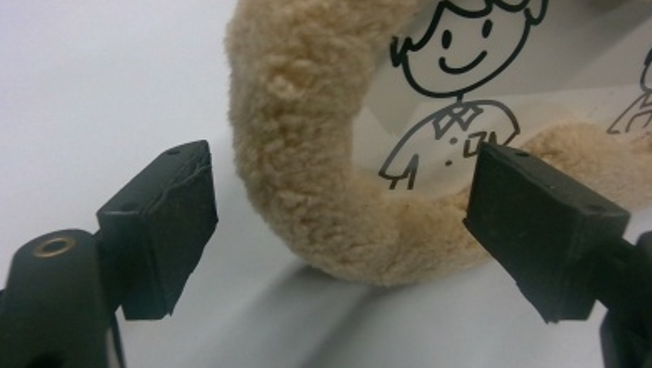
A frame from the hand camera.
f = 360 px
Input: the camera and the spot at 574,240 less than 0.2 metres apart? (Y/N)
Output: Y
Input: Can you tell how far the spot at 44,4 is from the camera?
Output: 0.216 metres
